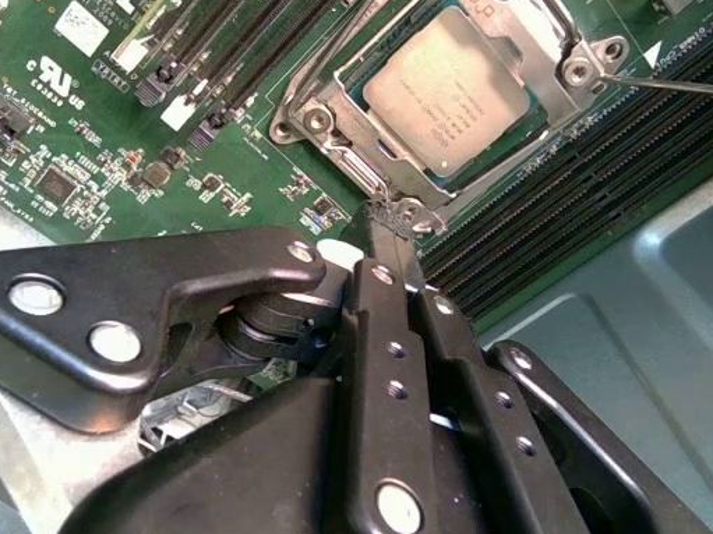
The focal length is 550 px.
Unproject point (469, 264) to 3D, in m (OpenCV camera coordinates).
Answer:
(0.044, -0.001, 0.216)

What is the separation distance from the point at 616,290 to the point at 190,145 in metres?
0.161

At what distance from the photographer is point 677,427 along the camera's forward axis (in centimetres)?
15.6

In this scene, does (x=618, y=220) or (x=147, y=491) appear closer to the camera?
(x=147, y=491)

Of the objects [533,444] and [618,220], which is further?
[618,220]

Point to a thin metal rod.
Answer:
(701, 85)

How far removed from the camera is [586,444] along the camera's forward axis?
10.4cm

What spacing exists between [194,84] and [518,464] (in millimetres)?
144

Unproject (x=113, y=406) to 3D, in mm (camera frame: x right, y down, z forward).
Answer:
(-30, 17, 67)

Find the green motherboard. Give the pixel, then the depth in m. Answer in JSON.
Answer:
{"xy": [98, 94], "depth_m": 0.180}

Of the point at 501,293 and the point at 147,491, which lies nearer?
the point at 147,491

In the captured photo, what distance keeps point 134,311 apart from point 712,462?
14.7 cm

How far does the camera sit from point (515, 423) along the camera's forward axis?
0.296 ft

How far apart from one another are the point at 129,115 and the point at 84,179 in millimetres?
31

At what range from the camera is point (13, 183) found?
0.641ft

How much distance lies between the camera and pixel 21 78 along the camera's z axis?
0.176 metres

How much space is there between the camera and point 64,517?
59 mm

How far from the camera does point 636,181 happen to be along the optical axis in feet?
0.660

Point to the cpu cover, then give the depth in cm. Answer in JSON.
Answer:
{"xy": [350, 149], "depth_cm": 18.8}

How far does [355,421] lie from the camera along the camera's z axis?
7.5 cm
